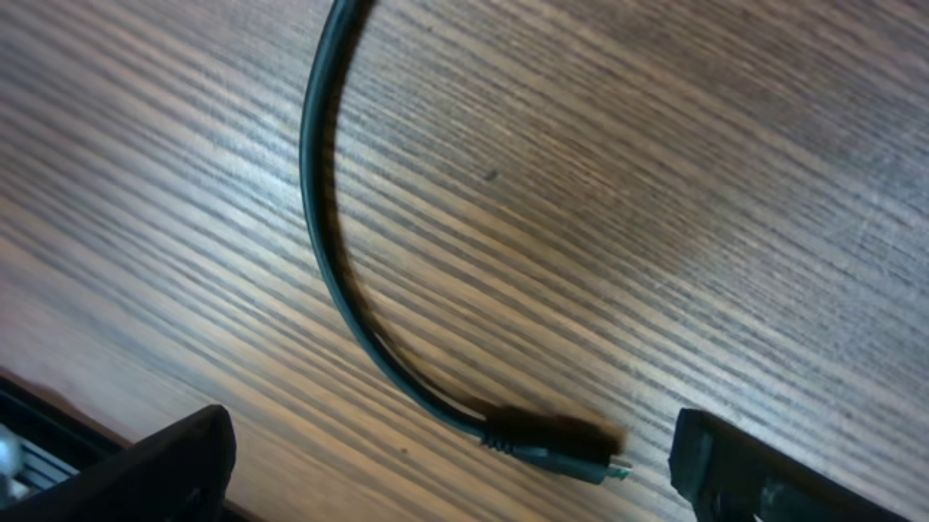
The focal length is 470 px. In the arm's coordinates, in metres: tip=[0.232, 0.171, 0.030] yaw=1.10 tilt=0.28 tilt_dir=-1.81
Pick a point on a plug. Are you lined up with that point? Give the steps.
Plug: at (562, 444)
Where the gripper would land: (501, 315)
Offset right in the picture ~ 0.021 m
Offset up in the picture ~ -0.042 m
Picture right, in the arm's axes = (cos(yaw), sin(yaw)) = (cos(1.10), sin(1.10)) = (0.454, 0.891)
Picture up, in the arm's axes = (-sin(yaw), cos(yaw)) = (-0.891, 0.454)
Move = offset right * picture right + offset up * picture up = 0.021 * (0.454, 0.891) + (-0.042) * (-0.891, 0.454) = (0.047, 0.000) m
Target = tip + move = (0.232, 0.171) + (0.047, 0.000) = (0.279, 0.171) m
Length of the move = sqrt(0.047**2 + 0.000**2) = 0.047 m
Lined up (within 0.02 m)? 0.047 >= 0.02, so no
